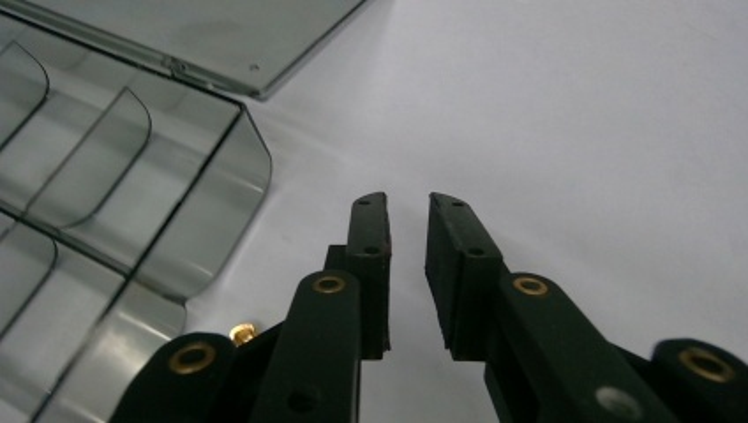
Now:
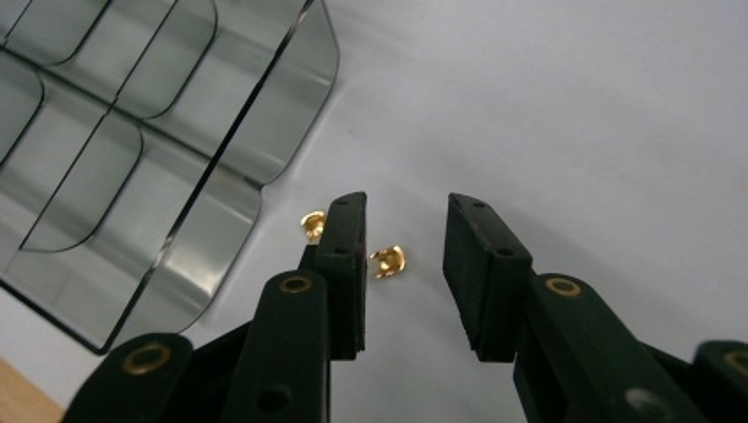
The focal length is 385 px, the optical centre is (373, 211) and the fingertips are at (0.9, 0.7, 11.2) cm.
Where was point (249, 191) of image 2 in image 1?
[172, 305]
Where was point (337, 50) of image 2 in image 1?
[269, 155]
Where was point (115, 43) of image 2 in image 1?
[39, 147]
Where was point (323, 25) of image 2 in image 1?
[251, 134]
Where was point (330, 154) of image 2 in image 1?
[263, 260]
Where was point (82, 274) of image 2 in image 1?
out of view
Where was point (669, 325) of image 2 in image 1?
out of view
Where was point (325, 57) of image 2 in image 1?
[258, 162]
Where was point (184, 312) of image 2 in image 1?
out of view
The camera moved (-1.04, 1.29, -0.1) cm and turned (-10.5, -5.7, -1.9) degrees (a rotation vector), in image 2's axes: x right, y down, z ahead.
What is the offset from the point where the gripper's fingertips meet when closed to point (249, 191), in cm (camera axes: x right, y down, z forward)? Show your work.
Same point in image 1: (172, 305)
Lens distortion: small
Without the rotation = (172, 305) rotated by (10.5, 5.7, 1.9) degrees = (221, 225)
Shift in y = 225 − 191 = 34 px
Pixels from centre = 225 − 211 = 14 px
Depth = (focal length × move down − pixels from centre × move ahead) ÷ shift = (385 × 1.29 − 14 × (-0.1)) ÷ 34 = (496.65 − (-1.4)) ÷ 34 = 498.05 ÷ 34 = 14.6 cm
Right of the camera = (x − centre x) × depth ÷ focal length = (249 − 373) × 14.6 ÷ 385 = -4.7 cm
Down from the camera = (y − centre y) × depth ÷ focal length = (191 − 211) × 14.6 ÷ 385 = -0.8 cm
Offset = (right, down, depth) − fingertips = (-4.7, -0.8, 14.6) − (0.9, 0.7, 11.2) = (-5.6, -1.5, 3.4) cm
Is that point where the fingertips would close? no
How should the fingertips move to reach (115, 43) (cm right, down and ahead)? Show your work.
Same point in image 1: (39, 147)
Lens distortion: small, but the shift is too small to rely on once the turn is undone
Depth ≈ 17.2 cm
Right of the camera ≈ -11.7 cm
Down from the camera ≈ -7.6 cm
Offset = (right, down, depth) − fingertips = (-11.7, -7.6, 17.2) − (0.9, 0.7, 11.2) = (-12.6, -8.3, 6.0) cm
Is that point where the fingertips would close? no
